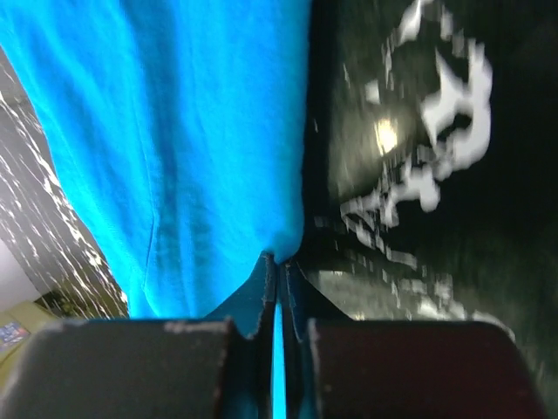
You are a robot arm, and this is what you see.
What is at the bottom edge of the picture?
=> dark gripper fingers
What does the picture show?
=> A dark gripper is at the edge of a bright blue cloth lying on a shiny black surface with white marbling.
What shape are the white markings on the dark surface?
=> They are irregular, branching streaks and blotches.
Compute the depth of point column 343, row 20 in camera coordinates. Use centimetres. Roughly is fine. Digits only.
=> 9
